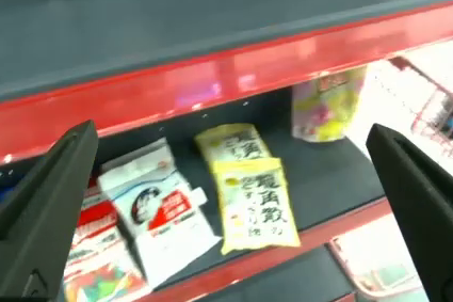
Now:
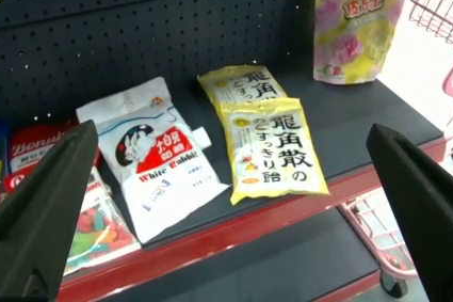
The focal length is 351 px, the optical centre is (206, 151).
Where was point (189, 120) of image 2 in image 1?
[188, 180]
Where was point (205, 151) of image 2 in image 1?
[201, 207]
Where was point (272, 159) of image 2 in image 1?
[255, 216]
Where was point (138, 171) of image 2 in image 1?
[148, 228]
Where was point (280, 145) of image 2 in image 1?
[262, 203]
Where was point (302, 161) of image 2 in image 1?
[279, 217]
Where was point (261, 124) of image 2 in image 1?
[247, 183]
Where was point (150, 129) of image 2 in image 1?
[158, 191]
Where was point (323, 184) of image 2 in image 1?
[296, 236]
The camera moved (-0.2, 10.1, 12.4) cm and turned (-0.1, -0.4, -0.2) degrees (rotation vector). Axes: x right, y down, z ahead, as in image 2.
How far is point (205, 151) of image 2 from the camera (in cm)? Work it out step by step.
In image 1: (201, 207)
Lens distortion: small
With the camera's turn undone = (201, 207) rotated by (0.1, 0.4, 0.2) degrees = (203, 206)
Disparity in y = 206 − 151 = 55 px
Pixels from centre = 206 − 151 = 55 px
Depth = (focal length × move down − pixels from centre × move ahead) ÷ disparity = (351 × 10.1 − 55 × 12.4) ÷ 55 = (3545.1 − 682) ÷ 55 = 2863.1 ÷ 55 = 52.1 cm
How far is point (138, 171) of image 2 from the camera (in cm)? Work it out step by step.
In image 1: (148, 228)
Lens distortion: small
With the camera's turn undone = (148, 228) rotated by (0.1, 0.4, 0.2) degrees = (150, 227)
Disparity in y = 227 − 171 = 56 px
Pixels from centre = 227 − 151 = 76 px
Depth = (focal length × move down − pixels from centre × move ahead) ÷ disparity = (351 × 10.1 − 76 × 12.4) ÷ 56 = (3545.1 − 942.4) ÷ 56 = 2602.7 ÷ 56 = 46.5 cm
